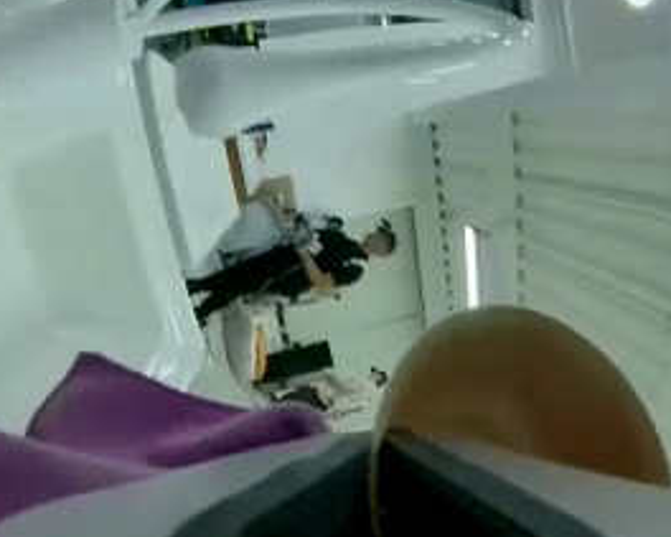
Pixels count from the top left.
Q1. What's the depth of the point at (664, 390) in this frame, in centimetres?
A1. 178.7

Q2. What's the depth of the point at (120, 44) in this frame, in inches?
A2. 8.7

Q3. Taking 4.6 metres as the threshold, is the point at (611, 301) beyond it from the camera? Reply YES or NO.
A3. NO

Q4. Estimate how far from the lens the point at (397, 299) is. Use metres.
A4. 5.301

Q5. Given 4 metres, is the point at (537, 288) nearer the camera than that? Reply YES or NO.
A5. YES

